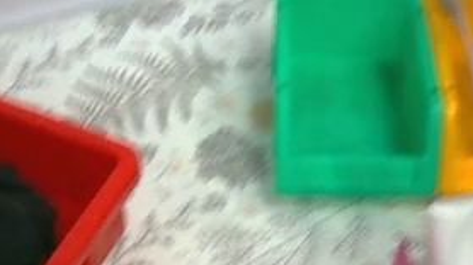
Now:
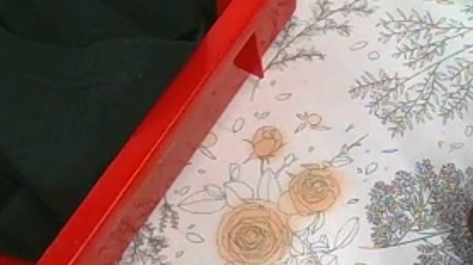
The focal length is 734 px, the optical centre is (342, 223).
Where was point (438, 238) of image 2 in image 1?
out of view
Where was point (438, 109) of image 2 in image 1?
out of view
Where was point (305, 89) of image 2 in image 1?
out of view
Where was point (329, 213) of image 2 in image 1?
out of view
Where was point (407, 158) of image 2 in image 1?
out of view
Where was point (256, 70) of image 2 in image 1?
out of view
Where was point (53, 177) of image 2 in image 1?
out of view
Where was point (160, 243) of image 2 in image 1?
out of view
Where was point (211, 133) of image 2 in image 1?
out of view
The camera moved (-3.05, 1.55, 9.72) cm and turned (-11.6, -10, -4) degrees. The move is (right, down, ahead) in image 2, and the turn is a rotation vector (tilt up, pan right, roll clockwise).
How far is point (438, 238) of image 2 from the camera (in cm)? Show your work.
Same point in image 1: out of view, so can't triangulate
Depth by eye ≈ 38.2 cm
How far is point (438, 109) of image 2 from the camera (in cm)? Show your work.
Same point in image 1: out of view, so can't triangulate
Depth by eye ≈ 41.3 cm
